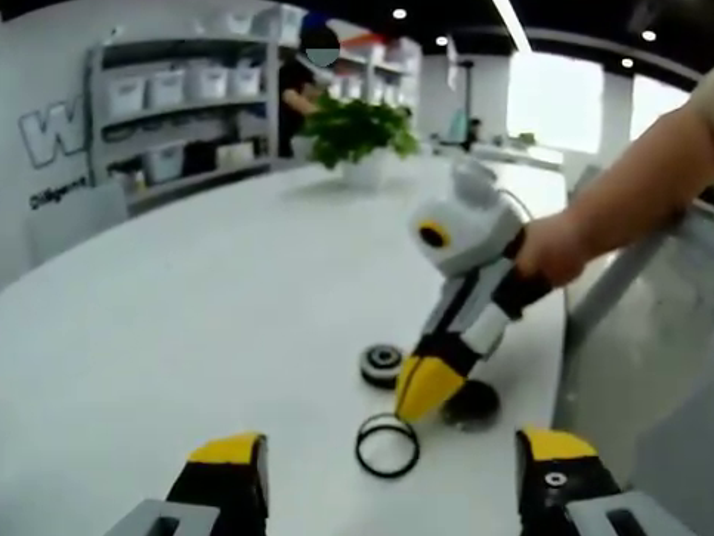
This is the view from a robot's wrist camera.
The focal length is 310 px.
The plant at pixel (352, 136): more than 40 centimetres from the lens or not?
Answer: yes
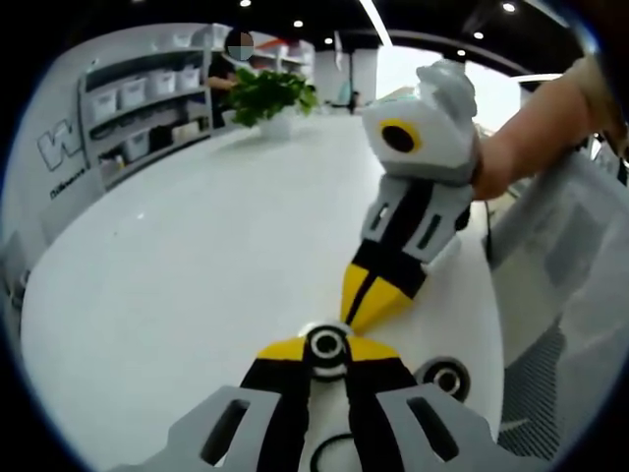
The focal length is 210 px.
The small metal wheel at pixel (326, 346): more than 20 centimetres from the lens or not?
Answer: no
